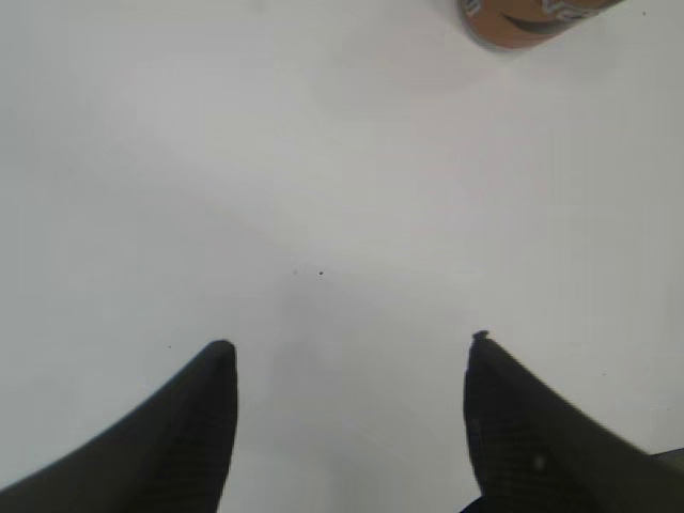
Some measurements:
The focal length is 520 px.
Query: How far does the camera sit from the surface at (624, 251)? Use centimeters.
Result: 28.3cm.
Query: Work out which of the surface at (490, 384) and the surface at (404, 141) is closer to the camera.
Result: The surface at (490, 384).
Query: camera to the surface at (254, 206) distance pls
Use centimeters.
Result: 25.0cm.
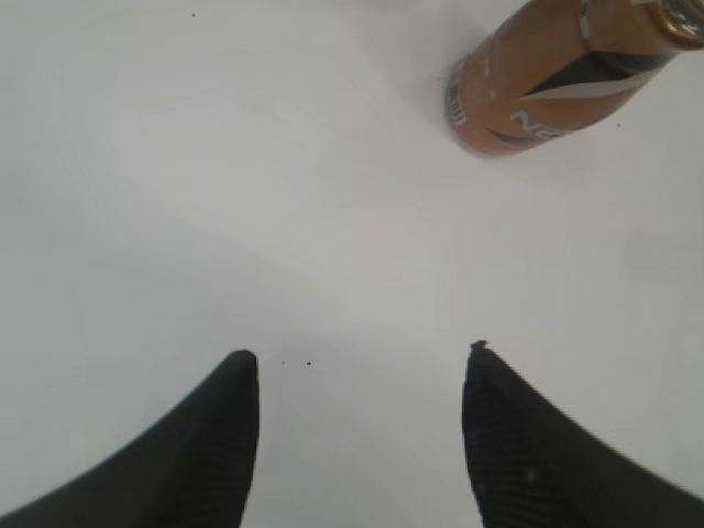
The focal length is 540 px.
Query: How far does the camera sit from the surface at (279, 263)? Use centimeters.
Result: 26.5cm.
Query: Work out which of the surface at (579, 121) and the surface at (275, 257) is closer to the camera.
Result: The surface at (579, 121).
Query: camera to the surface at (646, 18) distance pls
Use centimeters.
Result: 15.8cm.
